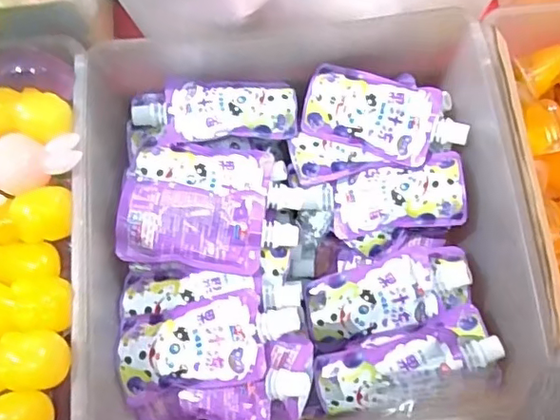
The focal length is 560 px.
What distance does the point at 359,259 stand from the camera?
461 mm

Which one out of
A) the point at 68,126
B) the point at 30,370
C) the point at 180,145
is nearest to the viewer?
the point at 30,370

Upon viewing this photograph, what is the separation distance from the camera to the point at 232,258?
1.379 feet

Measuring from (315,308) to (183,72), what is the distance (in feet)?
0.709

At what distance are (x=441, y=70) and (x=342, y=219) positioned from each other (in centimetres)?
15.1

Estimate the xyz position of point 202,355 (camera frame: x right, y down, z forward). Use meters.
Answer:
(-0.053, 0.100, 0.385)

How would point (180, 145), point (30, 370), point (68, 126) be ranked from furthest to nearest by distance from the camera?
point (180, 145)
point (68, 126)
point (30, 370)

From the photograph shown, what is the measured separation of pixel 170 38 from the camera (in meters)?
0.430

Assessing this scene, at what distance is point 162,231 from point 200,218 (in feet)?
0.094

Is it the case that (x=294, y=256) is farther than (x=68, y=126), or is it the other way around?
(x=294, y=256)

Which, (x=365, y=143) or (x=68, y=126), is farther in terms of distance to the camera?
(x=365, y=143)

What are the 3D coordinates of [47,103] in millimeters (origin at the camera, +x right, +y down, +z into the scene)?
(-160, -74, 400)

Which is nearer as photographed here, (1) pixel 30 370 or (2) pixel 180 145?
(1) pixel 30 370

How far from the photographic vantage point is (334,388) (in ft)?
1.287

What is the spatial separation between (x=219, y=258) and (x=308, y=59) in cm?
18.3

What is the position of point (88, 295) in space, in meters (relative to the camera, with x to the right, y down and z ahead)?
(-0.123, 0.055, 0.368)

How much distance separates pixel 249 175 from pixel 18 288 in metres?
0.178

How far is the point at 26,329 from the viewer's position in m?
0.351

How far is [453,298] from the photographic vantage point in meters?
0.421

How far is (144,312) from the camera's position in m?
0.412

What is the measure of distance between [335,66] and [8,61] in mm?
245

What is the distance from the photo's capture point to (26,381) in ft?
1.098

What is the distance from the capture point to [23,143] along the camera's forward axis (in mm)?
383
